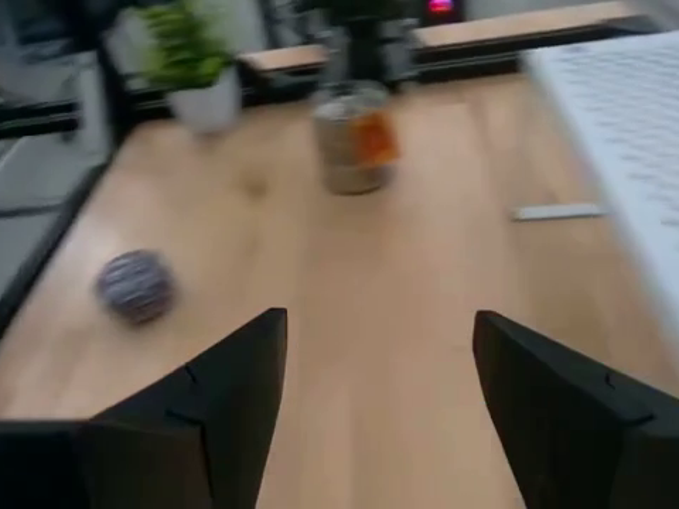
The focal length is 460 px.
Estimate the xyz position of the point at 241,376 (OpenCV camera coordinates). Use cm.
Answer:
(-1.5, 1.9, 7.2)

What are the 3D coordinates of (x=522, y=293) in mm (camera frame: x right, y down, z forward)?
(146, 31, 364)

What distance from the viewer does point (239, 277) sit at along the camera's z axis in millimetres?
426

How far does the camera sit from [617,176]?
0.22 m

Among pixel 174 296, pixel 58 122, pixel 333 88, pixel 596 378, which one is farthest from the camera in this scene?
pixel 58 122

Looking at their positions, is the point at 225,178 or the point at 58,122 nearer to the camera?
the point at 225,178

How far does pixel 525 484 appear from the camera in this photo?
0.273ft

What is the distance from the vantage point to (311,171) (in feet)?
1.71

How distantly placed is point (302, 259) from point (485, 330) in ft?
1.10

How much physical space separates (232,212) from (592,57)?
0.35 m

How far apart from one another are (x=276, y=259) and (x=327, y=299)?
2.86 inches

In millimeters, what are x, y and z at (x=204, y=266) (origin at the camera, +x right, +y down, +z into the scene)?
(-130, 12, 442)

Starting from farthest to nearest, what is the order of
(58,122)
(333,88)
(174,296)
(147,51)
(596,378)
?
1. (58,122)
2. (147,51)
3. (333,88)
4. (174,296)
5. (596,378)

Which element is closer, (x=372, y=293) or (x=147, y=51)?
(x=372, y=293)

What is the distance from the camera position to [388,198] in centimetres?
46.9

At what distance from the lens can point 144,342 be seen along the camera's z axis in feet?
1.28

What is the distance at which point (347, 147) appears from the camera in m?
0.44

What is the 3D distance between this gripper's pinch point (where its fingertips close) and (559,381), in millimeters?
44

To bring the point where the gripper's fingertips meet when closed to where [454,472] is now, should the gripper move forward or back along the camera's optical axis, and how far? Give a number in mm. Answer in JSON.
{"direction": "forward", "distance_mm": 172}

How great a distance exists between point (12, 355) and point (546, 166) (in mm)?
534

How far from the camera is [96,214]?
0.53 metres

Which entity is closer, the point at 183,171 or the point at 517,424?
the point at 517,424

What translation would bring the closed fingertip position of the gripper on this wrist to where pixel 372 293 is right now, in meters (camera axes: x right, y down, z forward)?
(0.017, 0.015, 0.279)

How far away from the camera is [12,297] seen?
0.45m

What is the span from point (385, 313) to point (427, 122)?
0.28m

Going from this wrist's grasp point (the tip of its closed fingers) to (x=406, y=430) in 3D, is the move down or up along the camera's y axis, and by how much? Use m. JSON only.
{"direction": "down", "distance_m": 0.099}

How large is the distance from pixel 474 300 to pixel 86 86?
562 millimetres
